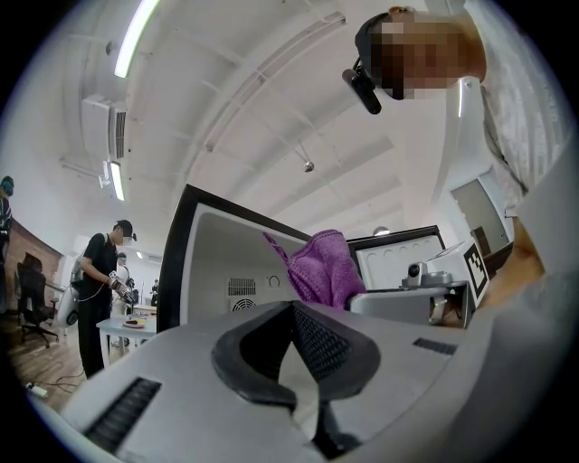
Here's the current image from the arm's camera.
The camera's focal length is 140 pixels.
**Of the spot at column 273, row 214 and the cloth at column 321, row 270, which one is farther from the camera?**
spot at column 273, row 214

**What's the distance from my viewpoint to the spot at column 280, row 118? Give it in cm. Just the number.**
197.6

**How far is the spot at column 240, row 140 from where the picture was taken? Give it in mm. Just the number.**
2213

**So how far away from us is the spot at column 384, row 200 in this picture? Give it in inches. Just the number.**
146.4

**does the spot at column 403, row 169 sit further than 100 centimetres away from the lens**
Yes

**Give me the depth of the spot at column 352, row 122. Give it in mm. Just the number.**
2040

